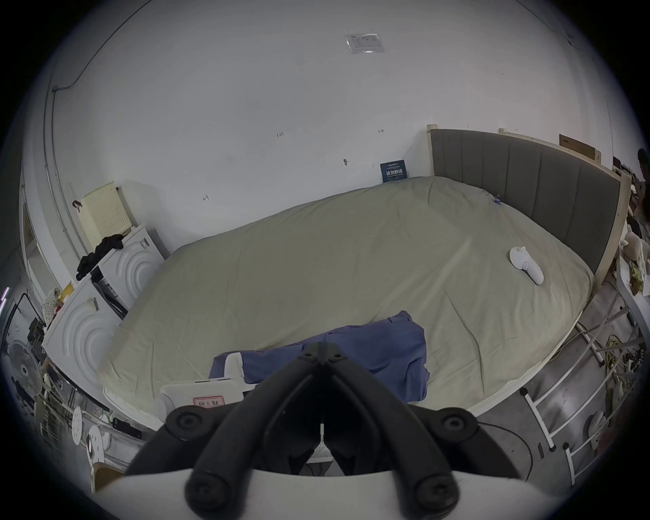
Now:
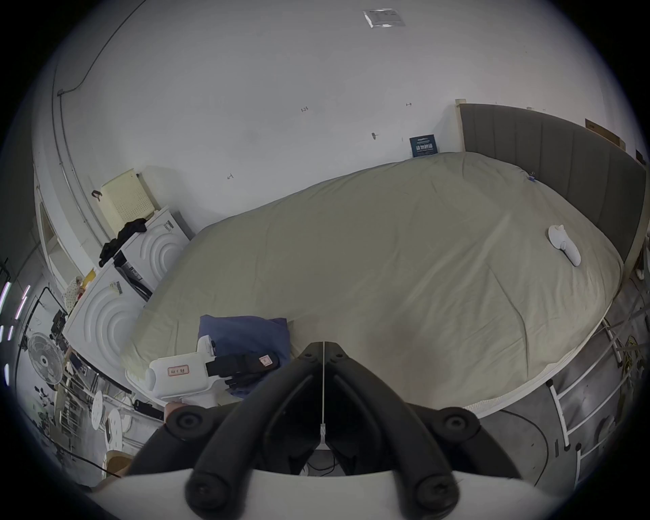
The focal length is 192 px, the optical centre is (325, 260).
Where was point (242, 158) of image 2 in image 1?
[218, 180]
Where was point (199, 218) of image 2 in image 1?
[175, 237]
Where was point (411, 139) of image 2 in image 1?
[382, 165]
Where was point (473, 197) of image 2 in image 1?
[435, 223]
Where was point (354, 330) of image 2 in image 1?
hidden
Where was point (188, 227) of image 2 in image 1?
[163, 246]
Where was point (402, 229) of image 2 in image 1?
[364, 257]
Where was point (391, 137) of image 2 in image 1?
[362, 163]
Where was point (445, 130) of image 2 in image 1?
[415, 155]
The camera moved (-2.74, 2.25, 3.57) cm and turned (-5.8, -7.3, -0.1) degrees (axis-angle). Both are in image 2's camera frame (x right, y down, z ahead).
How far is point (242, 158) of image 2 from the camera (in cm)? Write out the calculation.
Match in image 1: (218, 180)
Lens distortion: too large to triangulate
Depth ≈ 108.5 cm
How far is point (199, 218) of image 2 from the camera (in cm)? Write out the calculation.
Match in image 1: (175, 237)
Lens distortion: too large to triangulate
Depth ≈ 137.8 cm
